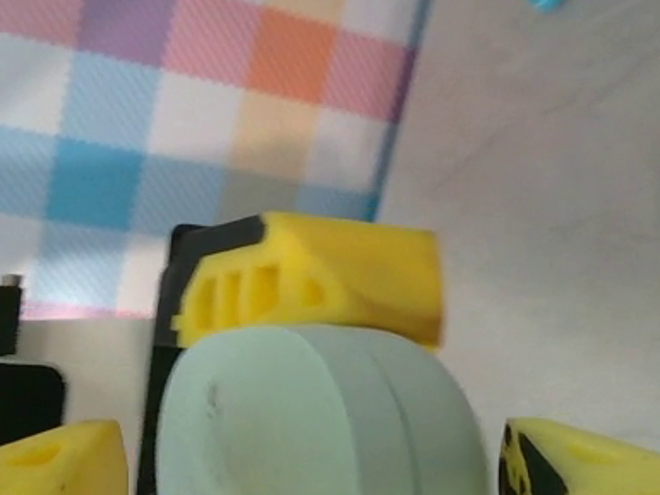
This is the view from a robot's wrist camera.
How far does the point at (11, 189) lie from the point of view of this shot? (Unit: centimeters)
64.9 centimeters
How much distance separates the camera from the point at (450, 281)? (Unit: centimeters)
59.2 centimeters
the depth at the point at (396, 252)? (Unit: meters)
0.119 meters
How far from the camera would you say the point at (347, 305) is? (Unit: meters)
0.102 meters
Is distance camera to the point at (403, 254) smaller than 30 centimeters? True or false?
True
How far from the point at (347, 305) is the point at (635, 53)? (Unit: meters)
0.406 meters
